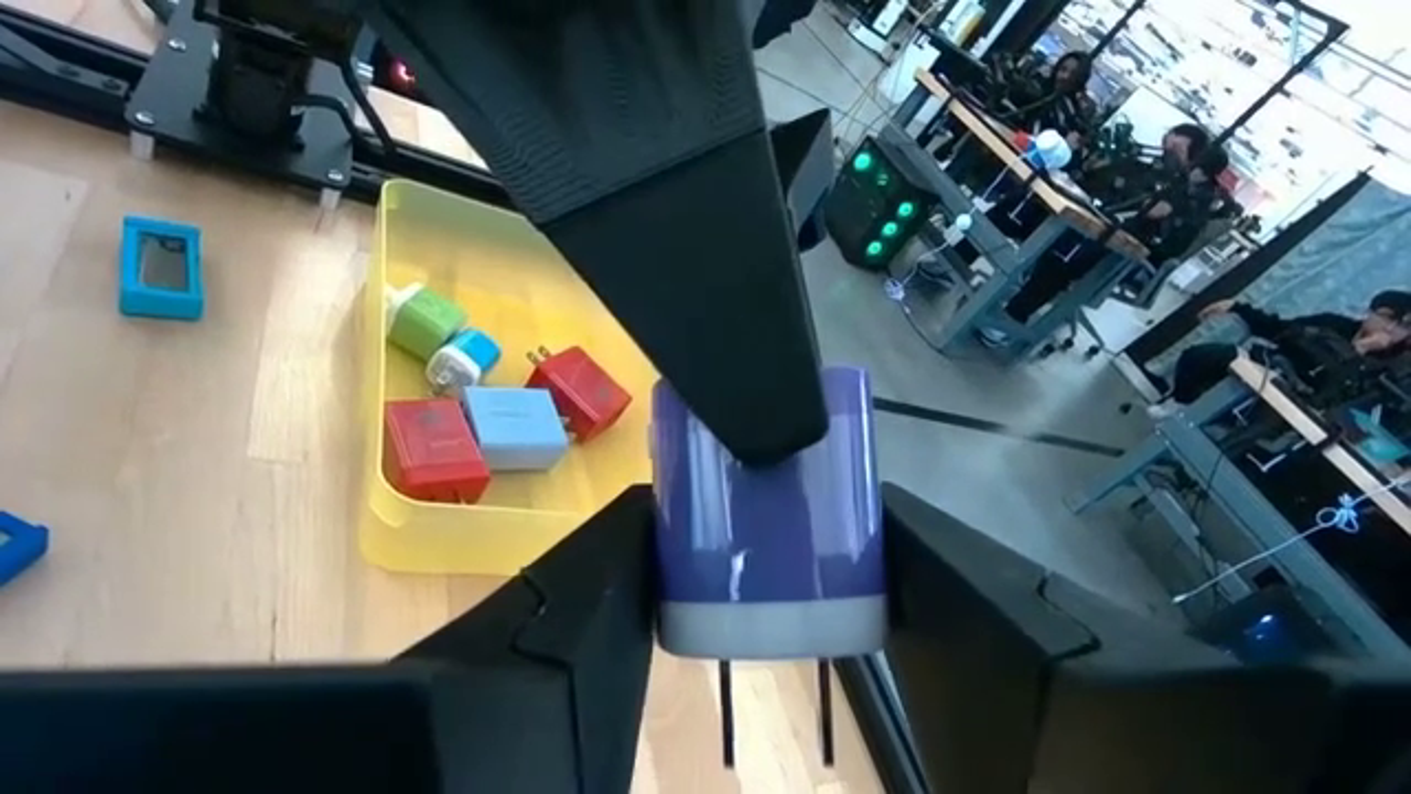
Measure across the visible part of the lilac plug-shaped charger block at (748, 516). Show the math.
Actual size: about 2.8 cm
Endpoints: (657, 521), (879, 511)
Apparent size = sqrt((879 - 657)^2 + (521 - 511)^2) = 222 px
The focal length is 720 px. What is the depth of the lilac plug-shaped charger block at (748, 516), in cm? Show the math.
Distance = focal length * actual size / apparent size = 720 * 2.8 / 222 = 9.1 cm
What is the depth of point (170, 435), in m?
0.335
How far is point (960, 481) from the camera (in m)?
2.595
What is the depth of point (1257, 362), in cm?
251.8
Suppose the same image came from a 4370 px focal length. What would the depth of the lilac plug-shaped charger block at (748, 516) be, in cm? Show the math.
Distance = focal length * actual size / apparent size = 4370 * 2.8 / 222 = 55.1 cm
